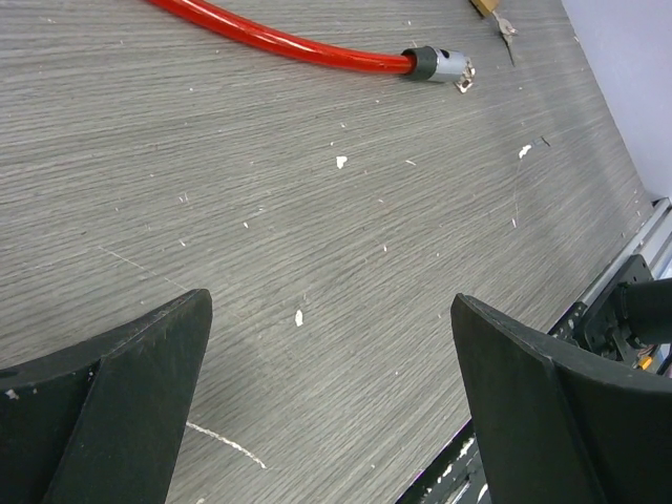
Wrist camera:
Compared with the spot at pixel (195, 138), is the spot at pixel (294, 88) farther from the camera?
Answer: Yes.
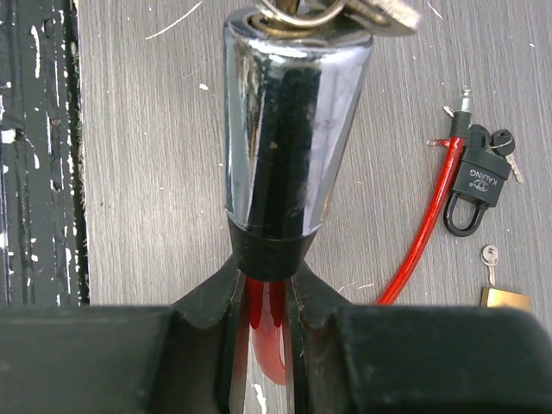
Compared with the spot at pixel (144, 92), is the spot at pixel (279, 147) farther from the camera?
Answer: No.
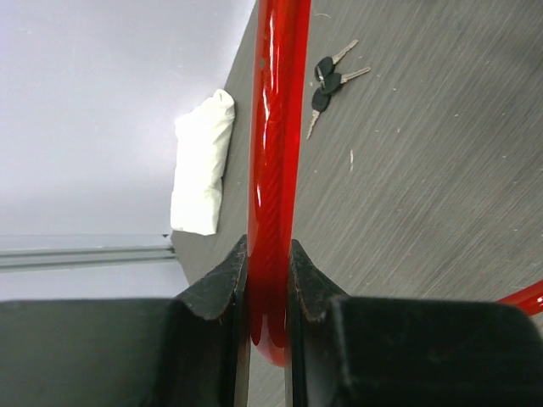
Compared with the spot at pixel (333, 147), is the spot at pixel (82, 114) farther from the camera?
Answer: Yes.
